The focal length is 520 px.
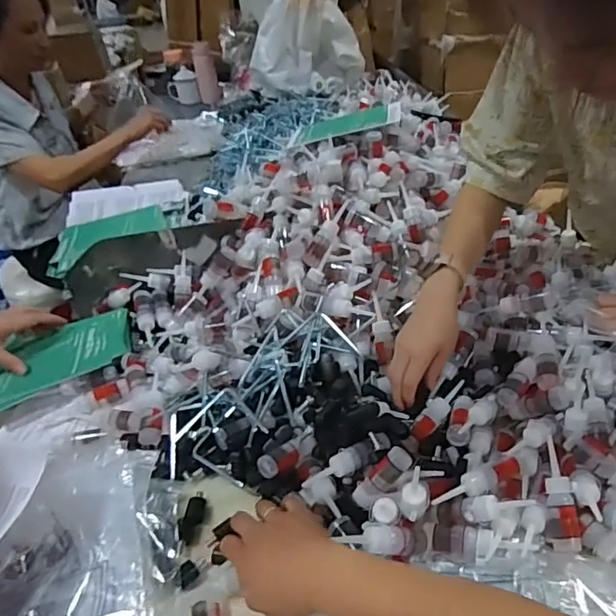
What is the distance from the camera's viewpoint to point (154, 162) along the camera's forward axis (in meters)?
1.45

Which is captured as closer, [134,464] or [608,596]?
[608,596]

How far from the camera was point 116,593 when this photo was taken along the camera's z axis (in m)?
0.53

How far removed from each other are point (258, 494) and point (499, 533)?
0.866 feet

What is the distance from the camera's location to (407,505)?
0.48 m

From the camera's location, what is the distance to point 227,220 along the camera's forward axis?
0.88m

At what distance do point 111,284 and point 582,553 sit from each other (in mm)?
784

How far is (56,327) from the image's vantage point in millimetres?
888

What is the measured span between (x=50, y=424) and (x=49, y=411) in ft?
0.09

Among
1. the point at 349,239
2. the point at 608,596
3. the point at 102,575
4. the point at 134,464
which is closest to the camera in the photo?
the point at 608,596

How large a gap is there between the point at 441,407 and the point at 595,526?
20.5 cm

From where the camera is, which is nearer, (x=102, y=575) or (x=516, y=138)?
(x=102, y=575)

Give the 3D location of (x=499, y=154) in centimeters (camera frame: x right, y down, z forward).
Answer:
(24.8, -19.4, 64.6)

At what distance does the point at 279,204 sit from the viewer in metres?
0.85

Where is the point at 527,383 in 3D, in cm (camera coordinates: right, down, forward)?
(26.1, 9.0, 57.8)

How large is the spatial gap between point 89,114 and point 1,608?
1.58 meters

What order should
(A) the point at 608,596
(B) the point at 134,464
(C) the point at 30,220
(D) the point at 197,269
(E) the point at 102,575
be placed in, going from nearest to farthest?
(A) the point at 608,596 → (E) the point at 102,575 → (B) the point at 134,464 → (D) the point at 197,269 → (C) the point at 30,220

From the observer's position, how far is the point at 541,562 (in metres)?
0.46

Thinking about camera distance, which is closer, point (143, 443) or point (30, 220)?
point (143, 443)

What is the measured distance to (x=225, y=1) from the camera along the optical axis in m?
2.60

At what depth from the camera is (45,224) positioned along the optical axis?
61.31 inches

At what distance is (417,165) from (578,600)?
66.7 centimetres

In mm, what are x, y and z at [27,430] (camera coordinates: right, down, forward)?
(-366, 168, 750)
